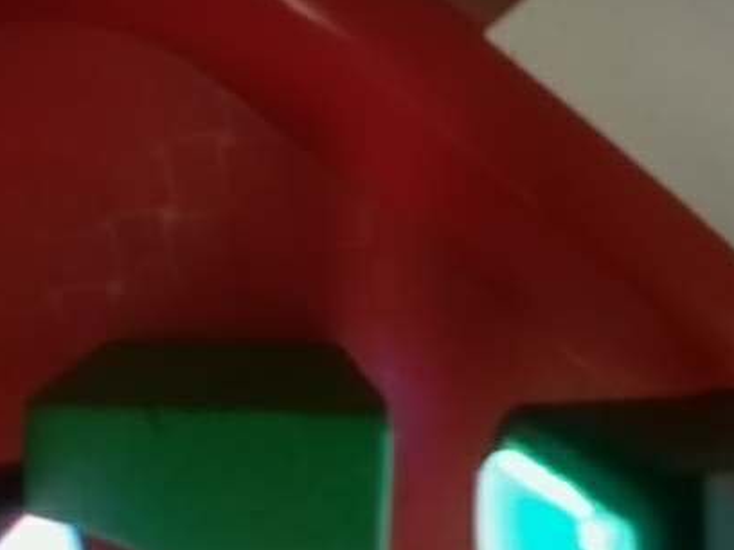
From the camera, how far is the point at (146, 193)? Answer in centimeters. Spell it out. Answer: Seven centimetres.
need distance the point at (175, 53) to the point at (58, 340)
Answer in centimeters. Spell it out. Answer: Four centimetres.
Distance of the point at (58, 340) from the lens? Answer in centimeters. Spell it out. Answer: Seven centimetres.
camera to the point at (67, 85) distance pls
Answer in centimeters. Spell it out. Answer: Seven centimetres.
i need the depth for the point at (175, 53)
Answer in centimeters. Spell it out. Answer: Seven centimetres.
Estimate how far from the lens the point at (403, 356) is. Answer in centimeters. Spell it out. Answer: Eight centimetres.
